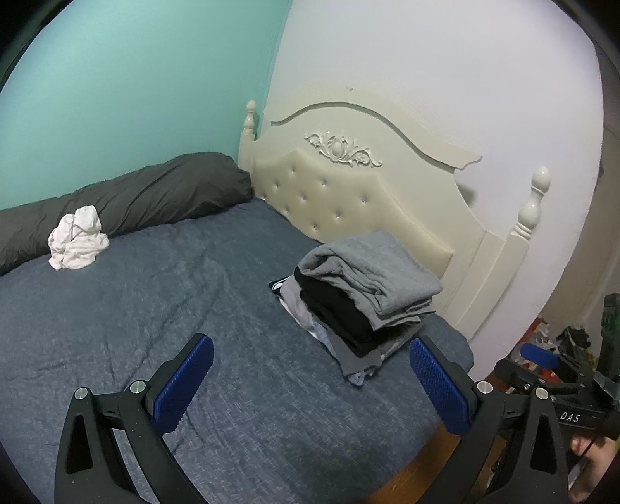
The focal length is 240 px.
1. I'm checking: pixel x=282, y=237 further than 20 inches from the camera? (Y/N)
Y
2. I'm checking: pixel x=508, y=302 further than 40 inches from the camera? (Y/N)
N
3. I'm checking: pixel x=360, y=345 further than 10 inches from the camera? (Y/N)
Y
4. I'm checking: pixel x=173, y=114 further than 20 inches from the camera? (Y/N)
Y
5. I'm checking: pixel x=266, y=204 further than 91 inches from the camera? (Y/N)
N
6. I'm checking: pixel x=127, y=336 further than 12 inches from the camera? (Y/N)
Y
